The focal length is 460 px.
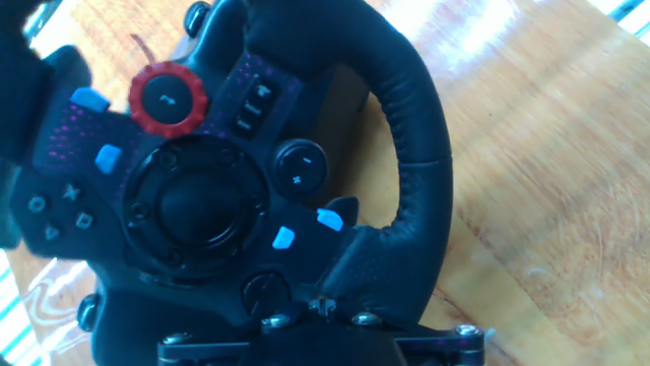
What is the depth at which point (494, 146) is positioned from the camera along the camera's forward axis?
0.34 m

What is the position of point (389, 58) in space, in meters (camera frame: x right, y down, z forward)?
(0.032, -0.063, 0.241)

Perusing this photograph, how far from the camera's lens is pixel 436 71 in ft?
1.19

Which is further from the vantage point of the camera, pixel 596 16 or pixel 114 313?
pixel 596 16

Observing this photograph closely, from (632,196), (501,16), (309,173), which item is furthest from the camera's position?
(501,16)

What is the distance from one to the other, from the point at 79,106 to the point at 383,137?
226 mm

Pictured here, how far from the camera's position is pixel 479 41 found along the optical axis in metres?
0.35

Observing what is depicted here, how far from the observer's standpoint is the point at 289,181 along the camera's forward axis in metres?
0.24

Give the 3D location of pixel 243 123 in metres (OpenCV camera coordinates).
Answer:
(-0.044, -0.028, 0.235)

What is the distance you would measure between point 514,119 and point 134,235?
262 millimetres

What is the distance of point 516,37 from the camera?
1.114ft

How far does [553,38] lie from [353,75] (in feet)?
0.47

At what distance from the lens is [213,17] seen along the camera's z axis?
0.28 meters

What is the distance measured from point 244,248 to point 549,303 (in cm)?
20.6

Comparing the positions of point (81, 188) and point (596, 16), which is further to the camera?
point (596, 16)

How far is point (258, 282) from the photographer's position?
24.7 cm

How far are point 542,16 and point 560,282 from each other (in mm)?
187

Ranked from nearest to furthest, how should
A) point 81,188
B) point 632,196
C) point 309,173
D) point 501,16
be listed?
point 81,188 → point 309,173 → point 632,196 → point 501,16

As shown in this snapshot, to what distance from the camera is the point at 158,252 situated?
9.04 inches

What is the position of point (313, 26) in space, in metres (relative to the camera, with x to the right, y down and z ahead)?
(-0.008, -0.077, 0.234)

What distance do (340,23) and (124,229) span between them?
5.82 inches

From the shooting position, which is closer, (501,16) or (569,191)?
(569,191)

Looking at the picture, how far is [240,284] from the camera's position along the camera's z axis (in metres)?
0.25
